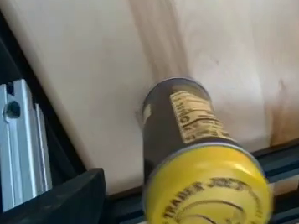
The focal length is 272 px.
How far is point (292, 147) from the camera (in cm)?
21.3
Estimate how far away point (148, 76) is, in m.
0.179
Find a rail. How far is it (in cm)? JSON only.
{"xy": [24, 143], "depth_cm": 15.9}
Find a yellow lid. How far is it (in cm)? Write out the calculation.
Location: (203, 196)
Edges: (145, 202), (271, 202)
Size in the image = 271 - 145 = 126 px
True size: about 4.7 cm
Depth = focal length * true size / size in the image = 272 * 4.7 / 126 = 10.1 cm
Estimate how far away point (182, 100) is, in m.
0.146
